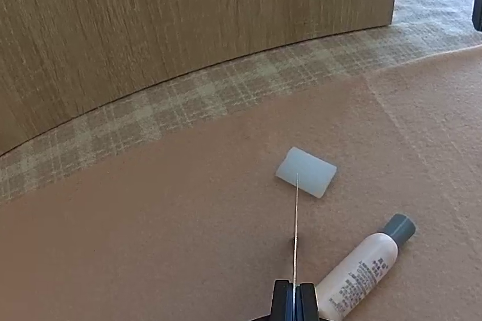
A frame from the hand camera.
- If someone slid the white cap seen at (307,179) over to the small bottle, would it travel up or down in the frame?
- down
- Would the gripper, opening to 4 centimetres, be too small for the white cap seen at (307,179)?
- no
